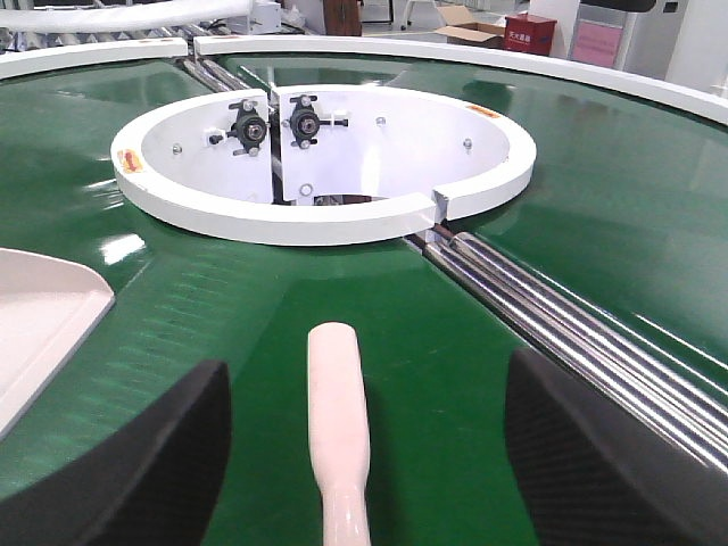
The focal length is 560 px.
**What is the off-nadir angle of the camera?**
approximately 57°

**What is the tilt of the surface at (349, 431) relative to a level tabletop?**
approximately 5°

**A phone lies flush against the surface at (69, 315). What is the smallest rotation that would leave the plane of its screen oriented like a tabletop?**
approximately 4°

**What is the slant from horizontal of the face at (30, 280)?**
approximately 75°

